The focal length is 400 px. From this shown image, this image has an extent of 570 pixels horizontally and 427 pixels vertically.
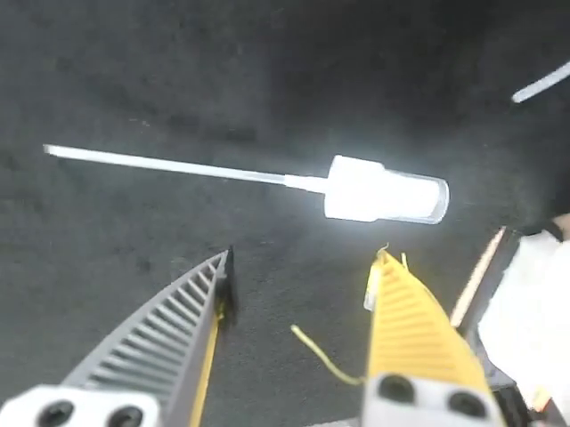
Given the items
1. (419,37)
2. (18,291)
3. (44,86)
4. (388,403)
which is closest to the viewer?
(388,403)

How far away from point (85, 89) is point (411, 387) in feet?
0.52

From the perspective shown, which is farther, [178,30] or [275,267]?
[275,267]

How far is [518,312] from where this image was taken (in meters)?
0.17

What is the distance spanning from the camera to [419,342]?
9.0 cm

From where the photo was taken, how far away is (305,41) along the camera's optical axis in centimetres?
14.5

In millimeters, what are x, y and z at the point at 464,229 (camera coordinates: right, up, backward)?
(76, -9, -162)

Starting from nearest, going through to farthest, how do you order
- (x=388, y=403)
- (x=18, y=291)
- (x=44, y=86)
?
(x=388, y=403)
(x=44, y=86)
(x=18, y=291)

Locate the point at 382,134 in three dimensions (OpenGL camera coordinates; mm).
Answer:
(41, 28, -153)

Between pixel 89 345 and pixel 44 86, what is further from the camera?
pixel 89 345

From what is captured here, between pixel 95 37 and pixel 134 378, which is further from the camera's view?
pixel 95 37

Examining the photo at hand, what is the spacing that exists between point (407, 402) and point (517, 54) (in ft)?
0.39

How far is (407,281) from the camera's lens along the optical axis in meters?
0.11

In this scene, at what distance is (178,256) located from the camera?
191 millimetres

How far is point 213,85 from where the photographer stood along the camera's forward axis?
15.7 cm

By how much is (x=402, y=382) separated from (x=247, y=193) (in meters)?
0.11

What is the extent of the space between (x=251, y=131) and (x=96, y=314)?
13.2 cm

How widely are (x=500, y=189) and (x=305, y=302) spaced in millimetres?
94

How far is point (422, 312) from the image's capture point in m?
0.10

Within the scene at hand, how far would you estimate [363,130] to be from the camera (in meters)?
0.15

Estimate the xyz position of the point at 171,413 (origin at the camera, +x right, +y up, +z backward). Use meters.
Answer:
(-0.018, -0.037, -0.073)

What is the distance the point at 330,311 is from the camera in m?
0.19

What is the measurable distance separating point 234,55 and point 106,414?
0.12 metres
